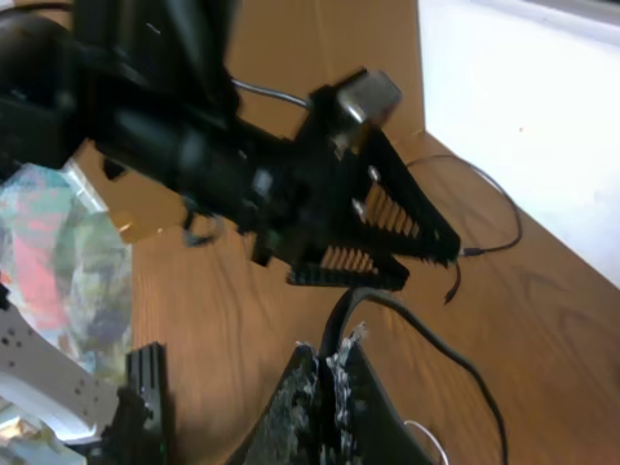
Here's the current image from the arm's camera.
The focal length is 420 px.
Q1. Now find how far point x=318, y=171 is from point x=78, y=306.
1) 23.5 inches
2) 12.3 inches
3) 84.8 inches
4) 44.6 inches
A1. 4)

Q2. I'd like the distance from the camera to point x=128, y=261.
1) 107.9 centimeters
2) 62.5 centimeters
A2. 1)

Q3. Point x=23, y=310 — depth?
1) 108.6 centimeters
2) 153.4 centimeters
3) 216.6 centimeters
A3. 1)

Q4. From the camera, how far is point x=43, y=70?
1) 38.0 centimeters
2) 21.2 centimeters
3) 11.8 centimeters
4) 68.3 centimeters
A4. 2)

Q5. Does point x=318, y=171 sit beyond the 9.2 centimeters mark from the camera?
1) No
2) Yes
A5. 2)

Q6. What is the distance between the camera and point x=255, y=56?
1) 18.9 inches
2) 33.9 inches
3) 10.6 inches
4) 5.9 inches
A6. 2)

